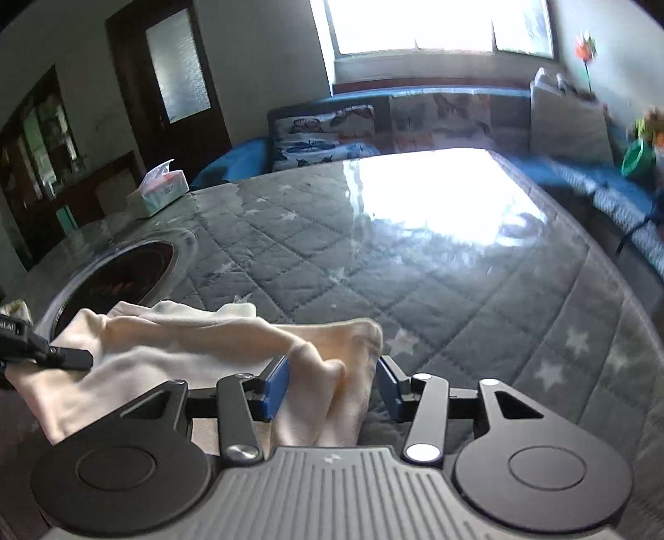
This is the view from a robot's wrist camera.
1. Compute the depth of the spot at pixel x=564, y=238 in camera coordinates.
25.8cm.
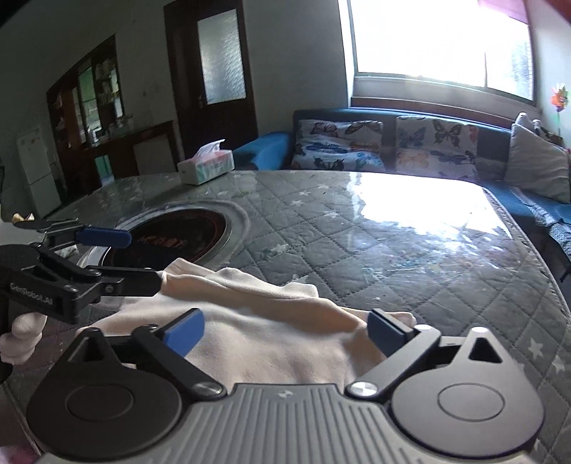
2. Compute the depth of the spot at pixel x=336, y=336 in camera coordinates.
19.9cm.
